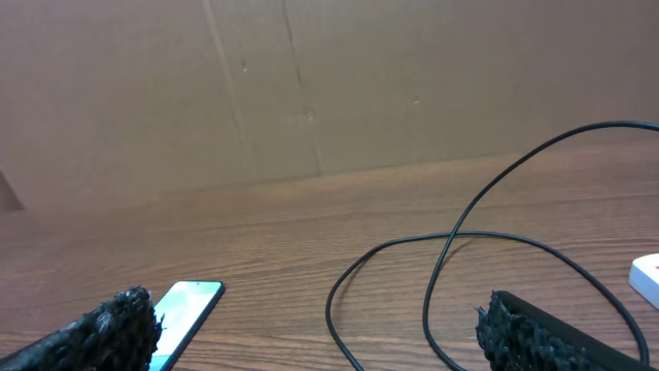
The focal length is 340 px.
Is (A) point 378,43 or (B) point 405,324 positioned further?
(A) point 378,43

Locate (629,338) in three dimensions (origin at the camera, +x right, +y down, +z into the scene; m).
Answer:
(0.233, 0.119, 0.256)

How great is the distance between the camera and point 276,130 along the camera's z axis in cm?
64.4

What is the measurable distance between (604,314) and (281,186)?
520mm

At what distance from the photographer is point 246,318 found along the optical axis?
14.28 inches

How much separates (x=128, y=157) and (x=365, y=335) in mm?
677

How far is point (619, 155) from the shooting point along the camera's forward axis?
0.49 metres

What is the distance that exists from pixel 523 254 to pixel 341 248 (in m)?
0.21

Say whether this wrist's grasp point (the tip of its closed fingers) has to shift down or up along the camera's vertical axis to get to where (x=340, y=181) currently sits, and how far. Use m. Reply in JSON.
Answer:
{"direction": "up", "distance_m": 0.039}

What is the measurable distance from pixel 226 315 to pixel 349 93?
40.3cm

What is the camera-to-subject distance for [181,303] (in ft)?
1.30

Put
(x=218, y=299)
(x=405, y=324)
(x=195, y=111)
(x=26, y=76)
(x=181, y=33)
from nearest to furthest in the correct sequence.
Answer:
1. (x=405, y=324)
2. (x=218, y=299)
3. (x=181, y=33)
4. (x=195, y=111)
5. (x=26, y=76)

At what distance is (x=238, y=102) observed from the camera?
0.64m

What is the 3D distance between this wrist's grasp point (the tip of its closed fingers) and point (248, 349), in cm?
27.4

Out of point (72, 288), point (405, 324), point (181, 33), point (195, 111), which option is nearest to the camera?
point (405, 324)

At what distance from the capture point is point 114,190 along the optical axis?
795mm

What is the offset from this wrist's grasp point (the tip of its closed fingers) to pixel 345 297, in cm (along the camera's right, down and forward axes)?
(2.1, 8.7, 26.6)

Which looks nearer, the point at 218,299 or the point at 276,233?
the point at 218,299

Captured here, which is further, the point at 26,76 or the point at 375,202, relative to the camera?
the point at 26,76

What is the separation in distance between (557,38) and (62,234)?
0.98 m

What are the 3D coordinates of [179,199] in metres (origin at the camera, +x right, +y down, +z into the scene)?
(-0.322, 0.033, 0.732)

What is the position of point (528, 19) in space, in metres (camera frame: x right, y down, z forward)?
(0.297, -0.242, 0.486)

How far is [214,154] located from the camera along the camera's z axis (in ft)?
2.27

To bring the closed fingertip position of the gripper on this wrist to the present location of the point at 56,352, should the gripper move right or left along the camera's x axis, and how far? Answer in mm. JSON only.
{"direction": "left", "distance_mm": 48}

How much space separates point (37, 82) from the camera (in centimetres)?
70.8

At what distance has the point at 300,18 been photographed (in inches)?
21.67

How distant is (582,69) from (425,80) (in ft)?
0.75
